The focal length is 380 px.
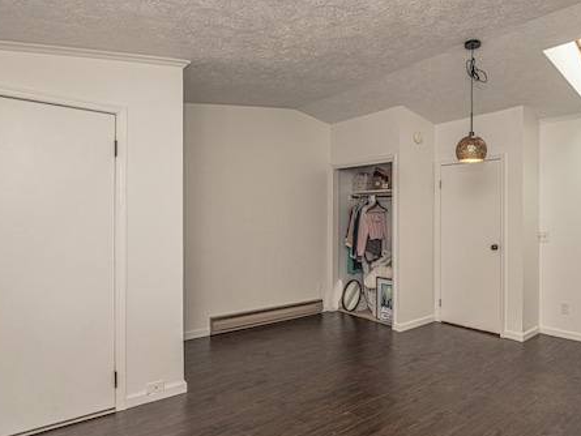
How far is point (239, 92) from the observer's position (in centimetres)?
418

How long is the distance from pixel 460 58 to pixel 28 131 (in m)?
3.28

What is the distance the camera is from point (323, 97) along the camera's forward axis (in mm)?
4463

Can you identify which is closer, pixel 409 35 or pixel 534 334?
pixel 409 35

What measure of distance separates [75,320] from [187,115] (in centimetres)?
255

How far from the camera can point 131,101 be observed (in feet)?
9.70

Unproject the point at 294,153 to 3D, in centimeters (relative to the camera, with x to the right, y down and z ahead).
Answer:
(8, -86, 522)

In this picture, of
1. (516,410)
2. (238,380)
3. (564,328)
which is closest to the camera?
(516,410)

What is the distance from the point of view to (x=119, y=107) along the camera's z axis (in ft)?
9.56

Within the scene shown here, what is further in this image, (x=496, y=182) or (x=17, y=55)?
(x=496, y=182)

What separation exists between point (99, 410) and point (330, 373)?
1.74 m

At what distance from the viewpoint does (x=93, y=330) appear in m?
2.81

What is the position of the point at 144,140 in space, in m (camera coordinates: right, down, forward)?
(-1.05, -0.56, 3.00)

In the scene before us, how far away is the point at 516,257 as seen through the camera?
396 centimetres

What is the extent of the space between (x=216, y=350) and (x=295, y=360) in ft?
2.94

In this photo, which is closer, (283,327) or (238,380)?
(238,380)

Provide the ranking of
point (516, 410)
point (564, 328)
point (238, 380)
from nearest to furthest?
1. point (516, 410)
2. point (238, 380)
3. point (564, 328)

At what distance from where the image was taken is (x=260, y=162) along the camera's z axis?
4974mm

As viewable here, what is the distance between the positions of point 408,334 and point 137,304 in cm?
290

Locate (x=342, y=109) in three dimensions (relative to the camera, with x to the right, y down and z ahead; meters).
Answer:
(0.68, -1.37, 4.84)

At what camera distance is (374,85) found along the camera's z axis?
4.05m

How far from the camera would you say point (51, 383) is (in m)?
2.65

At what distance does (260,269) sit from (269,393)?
2120 mm
